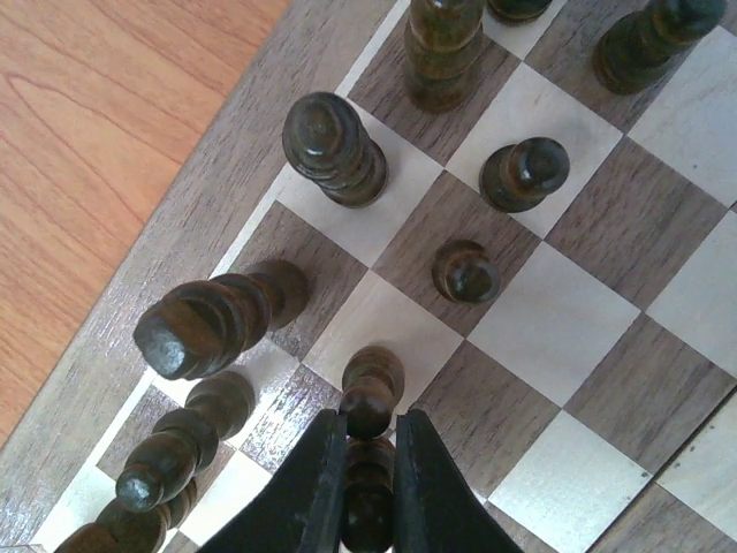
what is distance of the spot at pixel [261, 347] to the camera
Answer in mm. Around 119 millimeters.
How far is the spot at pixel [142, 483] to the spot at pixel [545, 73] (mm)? Looks like 122 millimeters.
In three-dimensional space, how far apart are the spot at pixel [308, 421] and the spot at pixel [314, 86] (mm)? Around 86 millimeters.
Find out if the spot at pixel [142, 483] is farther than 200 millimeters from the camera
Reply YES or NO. NO
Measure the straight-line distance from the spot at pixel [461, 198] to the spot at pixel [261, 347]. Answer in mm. About 64 millimeters, straight-line.
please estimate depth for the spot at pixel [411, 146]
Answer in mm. It's roughly 111 millimeters from the lens.
